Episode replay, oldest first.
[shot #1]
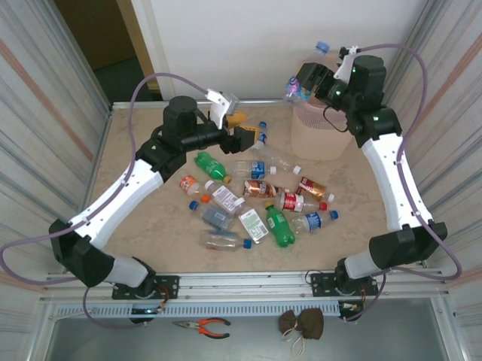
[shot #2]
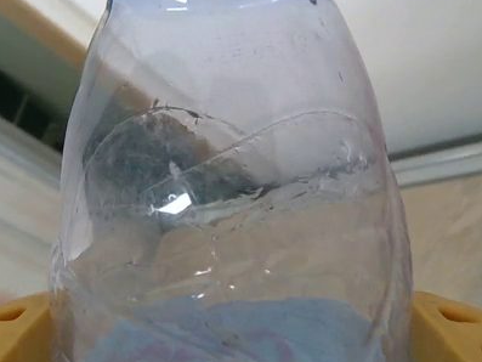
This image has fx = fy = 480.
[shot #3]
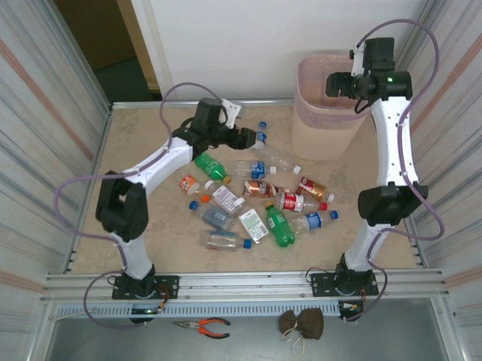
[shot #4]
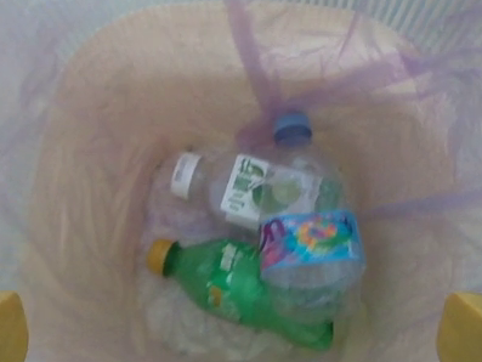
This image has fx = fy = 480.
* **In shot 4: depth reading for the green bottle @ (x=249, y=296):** 36.9 centimetres
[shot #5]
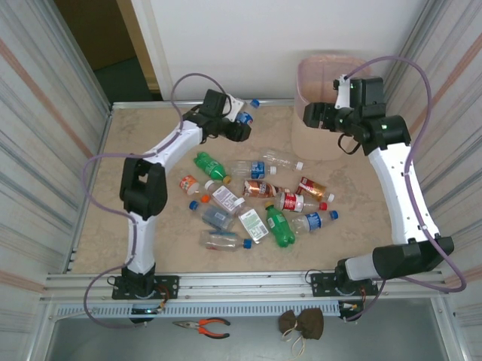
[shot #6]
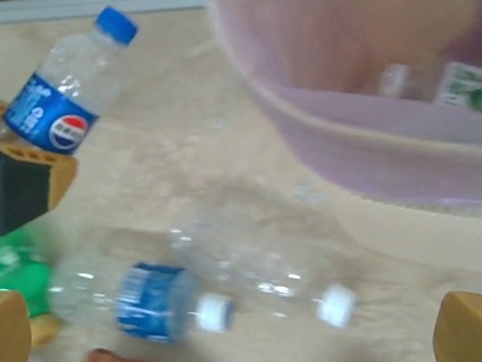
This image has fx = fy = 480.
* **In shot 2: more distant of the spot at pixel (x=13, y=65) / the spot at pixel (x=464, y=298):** the spot at pixel (x=13, y=65)
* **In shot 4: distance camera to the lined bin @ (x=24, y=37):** 22.9 centimetres
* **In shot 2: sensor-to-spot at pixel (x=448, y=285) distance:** 52.1 centimetres
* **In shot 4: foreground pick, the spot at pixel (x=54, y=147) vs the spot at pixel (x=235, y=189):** the spot at pixel (x=54, y=147)
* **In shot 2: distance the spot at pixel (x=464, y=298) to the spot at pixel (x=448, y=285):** 2.2 centimetres
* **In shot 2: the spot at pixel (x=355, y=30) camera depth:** 54.6 centimetres
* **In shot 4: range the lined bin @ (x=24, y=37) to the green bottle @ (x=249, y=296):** 24.0 centimetres
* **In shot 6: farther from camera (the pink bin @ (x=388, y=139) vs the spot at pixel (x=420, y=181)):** the spot at pixel (x=420, y=181)
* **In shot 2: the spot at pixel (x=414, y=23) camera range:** 51.6 centimetres
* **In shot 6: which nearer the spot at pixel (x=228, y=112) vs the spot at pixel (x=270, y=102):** the spot at pixel (x=270, y=102)
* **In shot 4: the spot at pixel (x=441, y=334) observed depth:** 9.8 centimetres
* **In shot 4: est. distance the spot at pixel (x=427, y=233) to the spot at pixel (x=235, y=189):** 16.9 centimetres
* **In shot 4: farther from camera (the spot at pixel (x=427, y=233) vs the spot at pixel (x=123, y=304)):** the spot at pixel (x=123, y=304)
